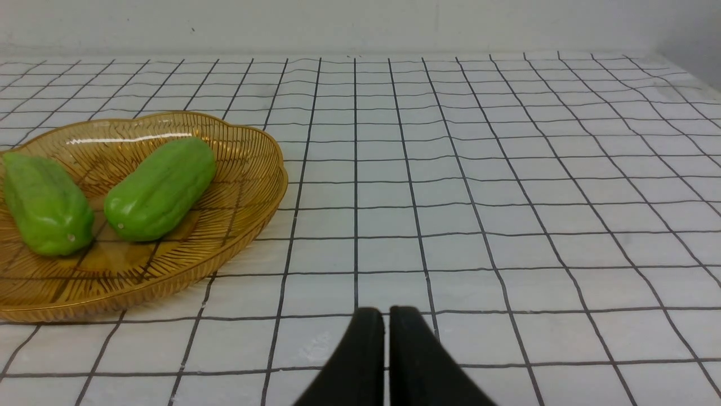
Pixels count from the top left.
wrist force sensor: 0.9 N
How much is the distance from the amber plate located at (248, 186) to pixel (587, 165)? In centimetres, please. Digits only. 30.1
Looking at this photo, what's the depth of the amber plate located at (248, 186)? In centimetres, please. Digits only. 43.0
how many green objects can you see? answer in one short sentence there are two green objects.
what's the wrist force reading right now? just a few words 0.9 N
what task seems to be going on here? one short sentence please it looks like the robot is moving green objects onto or off an amber dish.
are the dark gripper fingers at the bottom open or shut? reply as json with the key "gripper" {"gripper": "shut"}
